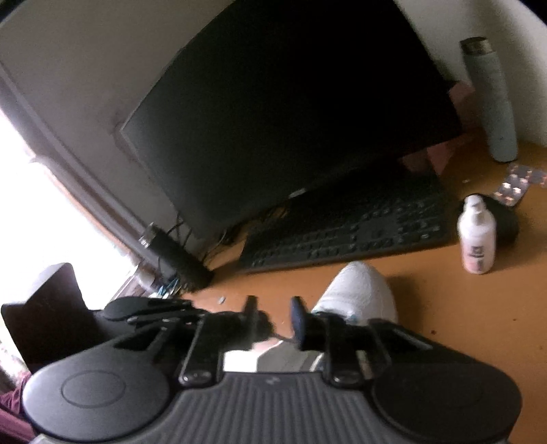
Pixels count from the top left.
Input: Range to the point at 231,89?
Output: 32.6 centimeters
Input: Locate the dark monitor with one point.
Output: 291,112
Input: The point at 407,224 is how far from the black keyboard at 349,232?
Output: 10.1 centimeters
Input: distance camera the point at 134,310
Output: 19.1 centimeters
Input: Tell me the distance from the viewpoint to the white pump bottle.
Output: 20.3 centimeters
